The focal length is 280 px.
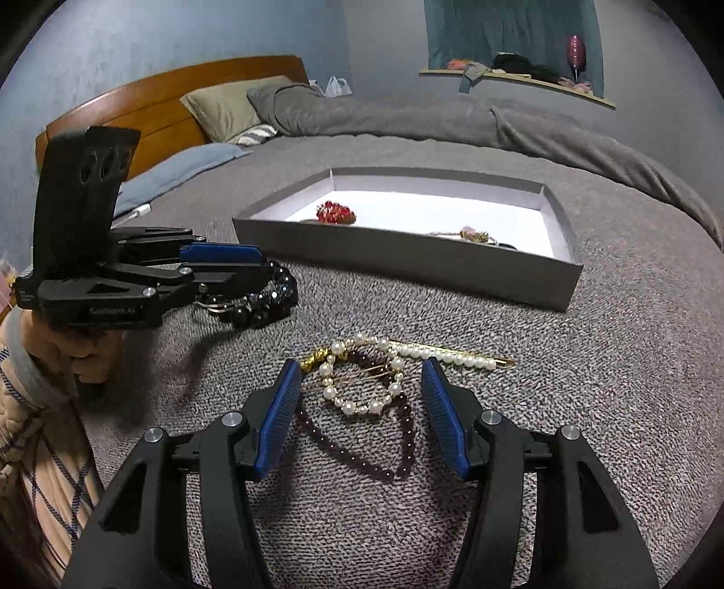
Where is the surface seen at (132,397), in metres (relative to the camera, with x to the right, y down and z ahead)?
(-0.157, 0.069, 0.137)

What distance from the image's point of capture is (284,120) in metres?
1.012

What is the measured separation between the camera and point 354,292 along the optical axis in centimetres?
18.8

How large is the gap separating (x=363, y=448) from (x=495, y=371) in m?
0.074

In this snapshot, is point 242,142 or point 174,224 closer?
point 174,224

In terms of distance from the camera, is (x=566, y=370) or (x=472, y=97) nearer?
(x=566, y=370)

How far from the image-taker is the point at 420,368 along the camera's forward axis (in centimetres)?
13.3

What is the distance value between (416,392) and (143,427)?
164 mm

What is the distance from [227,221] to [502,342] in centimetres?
37.3

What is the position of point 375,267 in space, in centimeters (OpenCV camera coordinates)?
(1.2, -2.2, 19.9)

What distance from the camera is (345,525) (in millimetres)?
89

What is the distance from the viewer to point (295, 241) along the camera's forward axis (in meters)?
0.220

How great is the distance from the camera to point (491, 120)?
0.577m

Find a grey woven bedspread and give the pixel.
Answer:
[611,363]

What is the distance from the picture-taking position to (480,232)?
21.9 cm

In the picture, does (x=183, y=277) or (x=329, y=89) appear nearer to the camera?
(x=183, y=277)

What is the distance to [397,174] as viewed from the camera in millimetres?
334

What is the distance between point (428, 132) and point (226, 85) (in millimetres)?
1121
